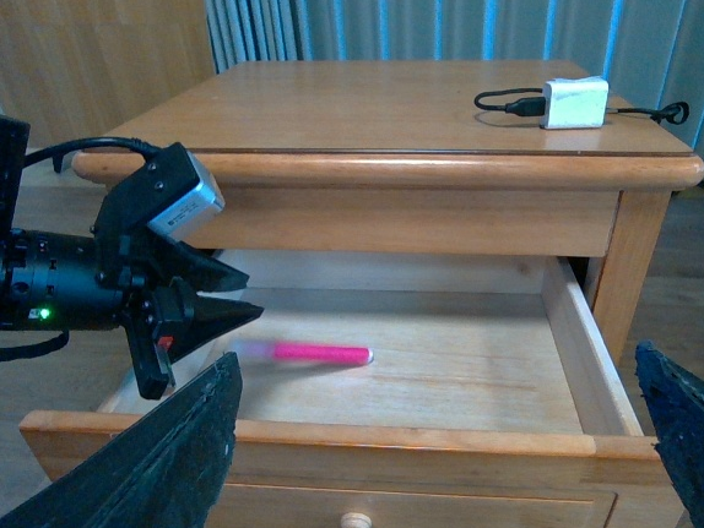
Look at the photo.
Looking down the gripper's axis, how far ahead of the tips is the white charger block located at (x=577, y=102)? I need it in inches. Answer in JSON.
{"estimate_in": 12.5}

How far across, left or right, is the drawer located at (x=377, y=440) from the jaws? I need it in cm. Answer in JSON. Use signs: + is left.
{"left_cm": 1.7}

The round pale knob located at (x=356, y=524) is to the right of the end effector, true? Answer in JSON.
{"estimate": false}

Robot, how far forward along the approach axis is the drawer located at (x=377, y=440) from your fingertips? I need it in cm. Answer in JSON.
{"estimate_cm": 9.6}

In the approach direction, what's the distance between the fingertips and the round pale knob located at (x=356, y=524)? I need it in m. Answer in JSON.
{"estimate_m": 0.090}

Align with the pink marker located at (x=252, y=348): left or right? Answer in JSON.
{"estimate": "left"}

